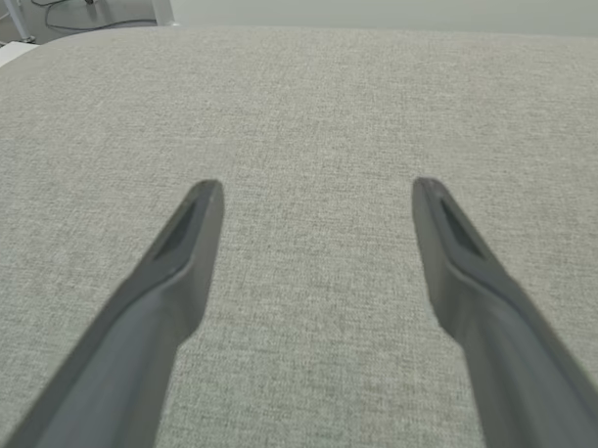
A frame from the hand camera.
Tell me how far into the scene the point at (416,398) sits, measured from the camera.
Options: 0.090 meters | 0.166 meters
0.166 meters
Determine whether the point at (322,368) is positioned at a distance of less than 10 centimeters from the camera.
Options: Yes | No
No
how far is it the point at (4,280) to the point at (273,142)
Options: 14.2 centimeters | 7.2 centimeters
14.2 centimeters
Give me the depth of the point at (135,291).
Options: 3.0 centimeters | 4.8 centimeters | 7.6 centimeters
7.6 centimeters
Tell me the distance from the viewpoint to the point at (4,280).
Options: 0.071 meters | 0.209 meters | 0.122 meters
0.209 meters
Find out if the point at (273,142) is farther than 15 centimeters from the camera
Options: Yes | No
Yes
